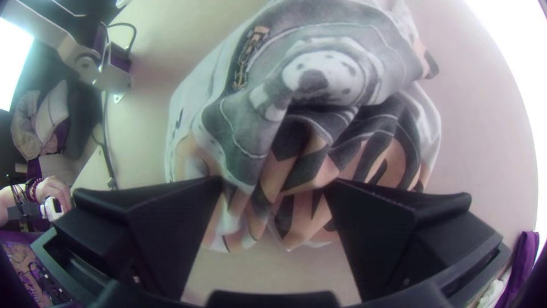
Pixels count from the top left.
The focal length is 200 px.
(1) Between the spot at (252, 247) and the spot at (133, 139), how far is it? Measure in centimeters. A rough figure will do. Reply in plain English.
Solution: That's roughly 23cm.
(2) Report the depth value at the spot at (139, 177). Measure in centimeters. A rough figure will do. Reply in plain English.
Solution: 23cm, roughly.
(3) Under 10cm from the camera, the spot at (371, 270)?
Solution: yes
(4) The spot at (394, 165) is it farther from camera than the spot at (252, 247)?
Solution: no
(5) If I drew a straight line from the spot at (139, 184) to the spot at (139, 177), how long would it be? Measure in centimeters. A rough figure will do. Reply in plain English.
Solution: They're about 1cm apart.
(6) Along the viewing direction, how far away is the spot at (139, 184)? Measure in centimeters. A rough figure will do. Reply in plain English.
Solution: Somewhere near 23cm.
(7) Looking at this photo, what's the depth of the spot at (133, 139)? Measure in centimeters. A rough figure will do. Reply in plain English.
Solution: Estimated at 25cm.
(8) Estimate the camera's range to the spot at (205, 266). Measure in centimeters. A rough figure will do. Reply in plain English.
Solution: Approximately 20cm.
